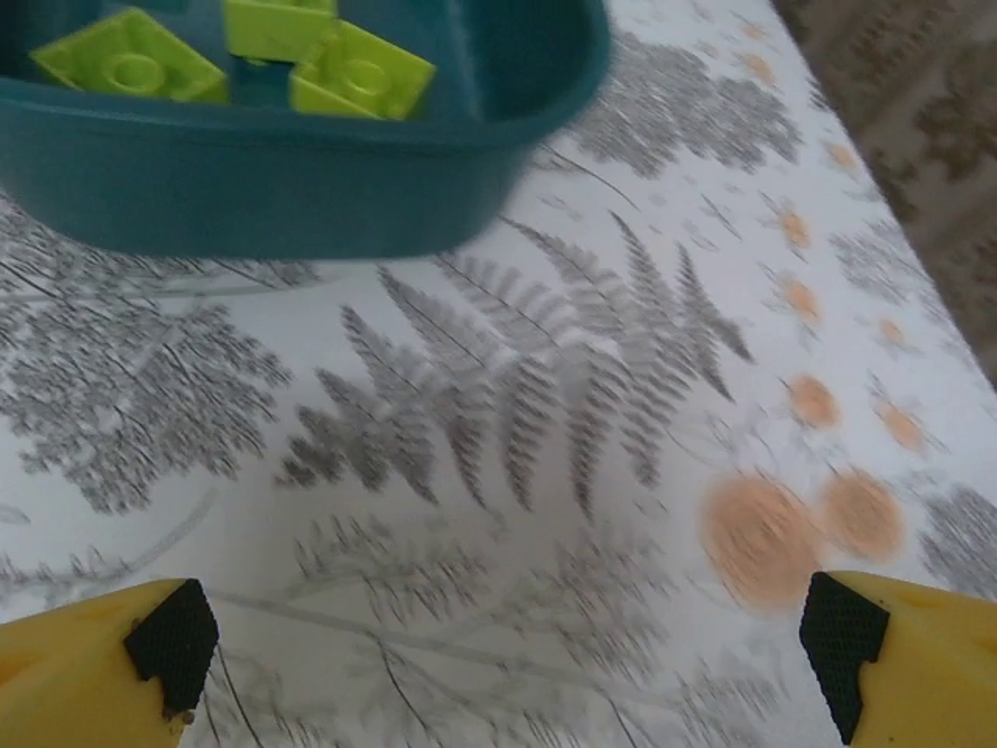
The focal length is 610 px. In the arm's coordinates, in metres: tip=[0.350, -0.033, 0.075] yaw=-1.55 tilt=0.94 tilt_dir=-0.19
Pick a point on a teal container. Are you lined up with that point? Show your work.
Teal container: pixel (312, 173)
Spot straight below the gripper: (441, 635)
Offset right in the picture: about -0.040 m
Offset up in the picture: about 0.087 m
Picture right, in the arm's axes = (cos(yaw), sin(yaw)) = (cos(-1.55), sin(-1.55)) = (0.021, -1.000)
Picture up, in the arm's axes = (-sin(yaw), cos(yaw)) = (1.000, 0.021)
Move = offset right * picture right + offset up * picture up = -0.040 * (0.021, -1.000) + 0.087 * (1.000, 0.021) = (0.086, 0.042) m
Target = tip + move = (0.350, -0.033) + (0.086, 0.042) = (0.436, 0.009) m
Distance to move = sqrt(0.086^2 + 0.042^2) = 0.096 m
Lined up (within 0.02 m)? 0.096 >= 0.02, so no
